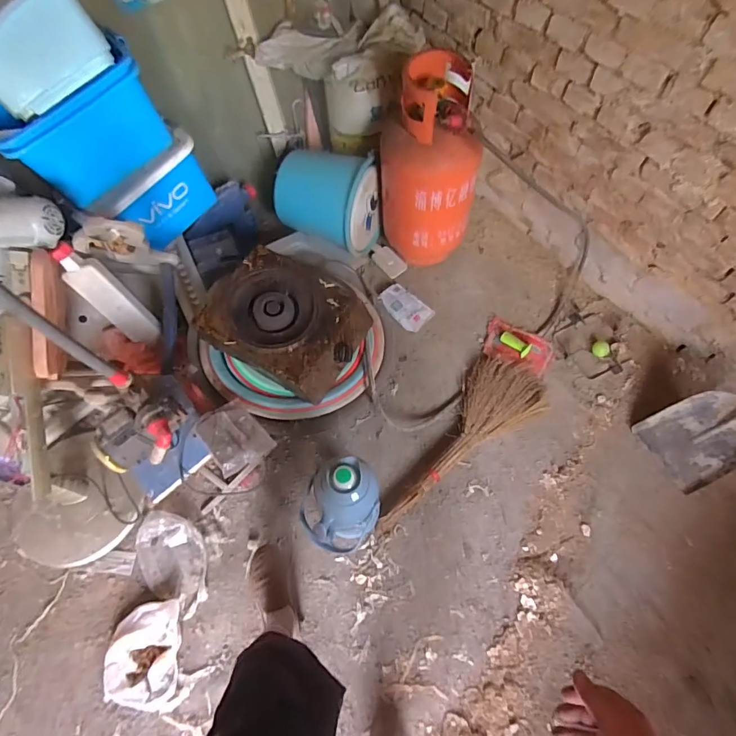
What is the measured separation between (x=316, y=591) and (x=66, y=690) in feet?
2.033

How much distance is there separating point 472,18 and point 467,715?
1.879 metres

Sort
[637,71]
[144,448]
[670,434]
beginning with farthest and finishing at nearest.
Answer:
[670,434], [637,71], [144,448]

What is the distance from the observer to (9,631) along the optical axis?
1.109m

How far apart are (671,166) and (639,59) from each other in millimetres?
275

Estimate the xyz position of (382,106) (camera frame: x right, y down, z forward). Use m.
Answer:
(0.047, -0.821, 1.384)

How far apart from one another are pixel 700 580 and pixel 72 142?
6.284 feet

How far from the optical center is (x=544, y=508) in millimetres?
1233

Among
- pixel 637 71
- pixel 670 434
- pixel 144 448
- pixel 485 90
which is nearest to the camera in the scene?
pixel 144 448

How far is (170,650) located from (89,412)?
0.709 m

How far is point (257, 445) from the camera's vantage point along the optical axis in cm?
105.2

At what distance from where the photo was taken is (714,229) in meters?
1.178

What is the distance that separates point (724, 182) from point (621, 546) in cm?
96.7

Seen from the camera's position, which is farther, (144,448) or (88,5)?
(88,5)

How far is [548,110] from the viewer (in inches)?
52.70

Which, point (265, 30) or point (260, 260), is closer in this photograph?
point (260, 260)

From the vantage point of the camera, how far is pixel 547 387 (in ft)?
4.610

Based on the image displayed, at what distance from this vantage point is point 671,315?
1382mm

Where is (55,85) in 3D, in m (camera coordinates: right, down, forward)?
(-0.671, -0.608, 0.949)

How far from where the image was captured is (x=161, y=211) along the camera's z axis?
1.260 m

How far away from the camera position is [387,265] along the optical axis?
5.414ft

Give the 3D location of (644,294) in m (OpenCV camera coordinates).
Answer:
(0.887, -0.235, 1.416)

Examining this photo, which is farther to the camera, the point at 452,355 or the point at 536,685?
the point at 452,355
